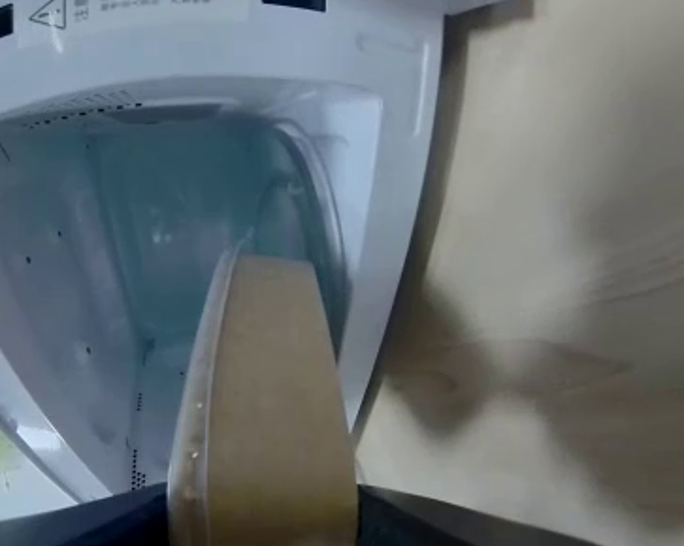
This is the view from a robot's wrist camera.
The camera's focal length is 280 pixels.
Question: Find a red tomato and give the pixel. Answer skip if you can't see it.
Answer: skip

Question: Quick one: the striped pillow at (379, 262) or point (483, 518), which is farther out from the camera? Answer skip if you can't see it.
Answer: skip

Question: Where in the image can you see any container? Answer skip if you can't see it.
Answer: (255, 407)

